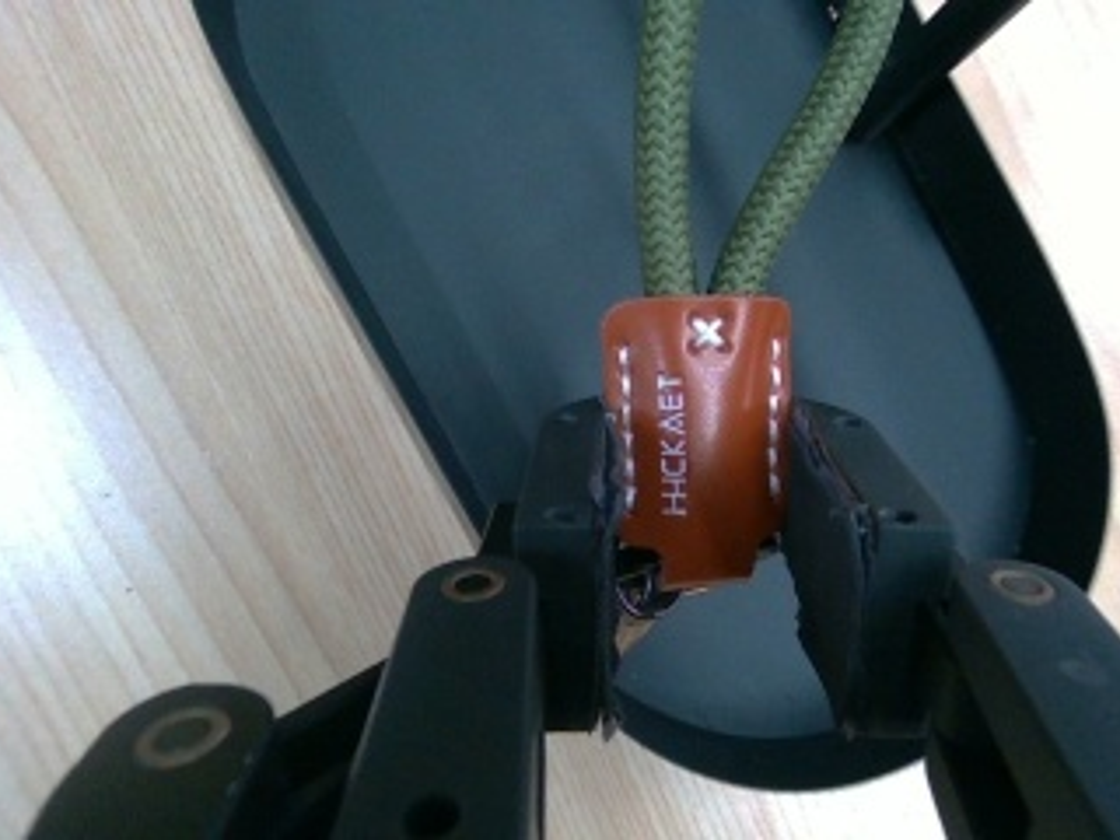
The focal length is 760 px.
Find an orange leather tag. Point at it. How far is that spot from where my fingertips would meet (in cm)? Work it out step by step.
Where the fingertips would meet: at (695, 463), depth ≈ 11.2 cm
Orange leather tag: at (694, 351), depth ≈ 9.5 cm
Ahead = object depth - fingertip depth = 9.5 - 11.2 = -1.7 cm
Right of the fingertips ≈ -0.2 cm
Down from the fingertips ≈ -1.5 cm
Distance = √(ahead² + right² + down²) = √((-1.7)² + (-0.2)² + (-1.5)²) = 2.3 cm
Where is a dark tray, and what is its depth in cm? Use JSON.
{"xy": [439, 113], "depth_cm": 20.1}
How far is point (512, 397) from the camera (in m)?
0.202
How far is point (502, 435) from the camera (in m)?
0.201
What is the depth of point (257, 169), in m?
0.195
